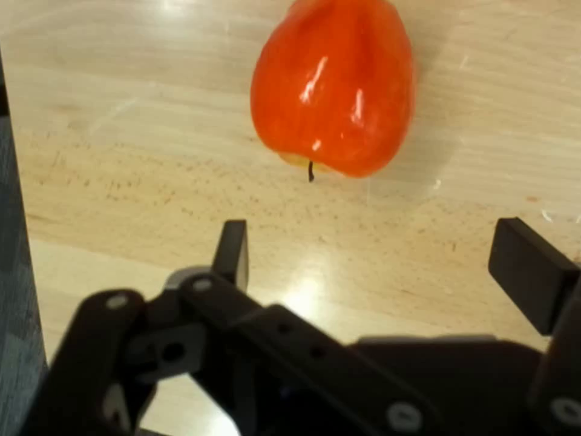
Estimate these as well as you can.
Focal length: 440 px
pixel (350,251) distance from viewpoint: 28 cm
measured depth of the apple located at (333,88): 18 cm
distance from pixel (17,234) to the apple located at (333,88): 167 cm
